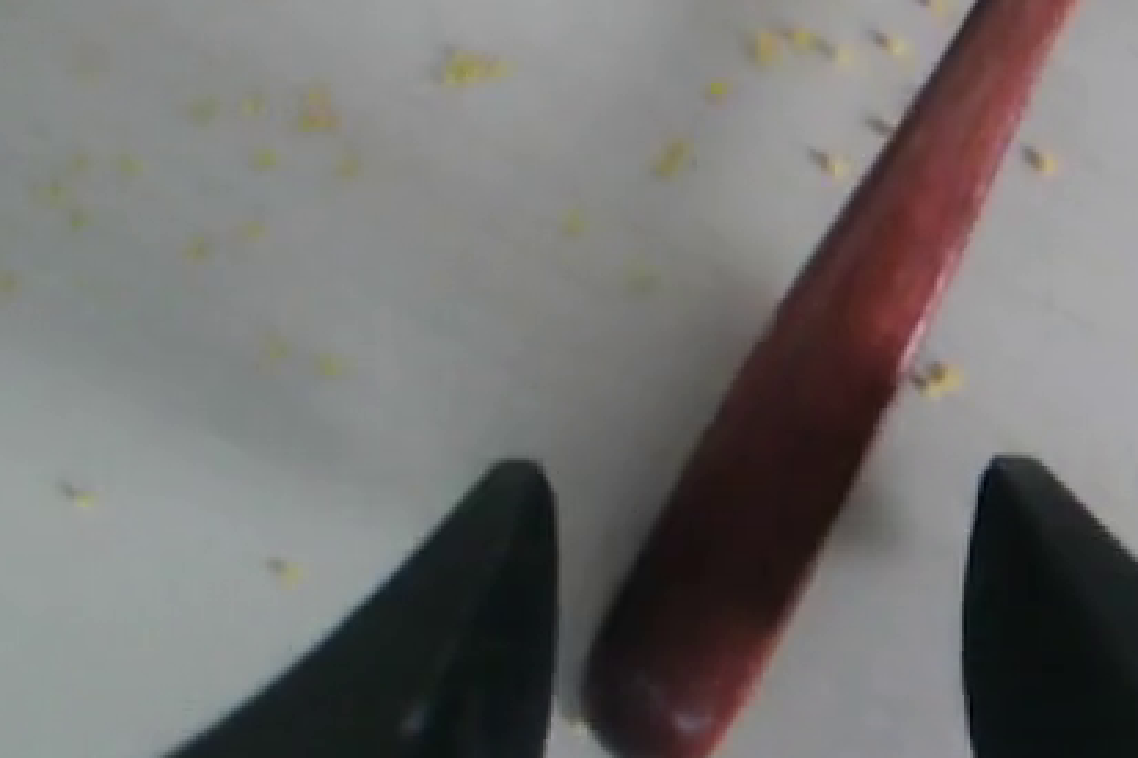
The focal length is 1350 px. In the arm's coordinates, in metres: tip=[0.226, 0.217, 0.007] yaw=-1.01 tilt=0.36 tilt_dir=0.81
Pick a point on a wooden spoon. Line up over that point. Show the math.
Wooden spoon: at (695, 624)
Going straight down, the gripper lands at: (771, 533)
Offset right in the image: about -0.007 m
Offset up in the image: about -0.009 m
Image right, in the arm's axes = (cos(yaw), sin(yaw)) = (cos(-1.01), sin(-1.01)) = (0.532, -0.847)
Image up, in the arm's axes = (-sin(yaw), cos(yaw)) = (0.847, 0.532)
Move = offset right * image right + offset up * image up = -0.007 * (0.532, -0.847) + (-0.009) * (0.847, 0.532) = (-0.011, 0.001) m
Goal = tip + move = (0.226, 0.217) + (-0.011, 0.001) = (0.215, 0.218) m
Length of the move = sqrt((-0.011)^2 + 0.001^2) = 0.011 m
Already lined up (within 0.02 m)? 0.011 < 0.02, so yes
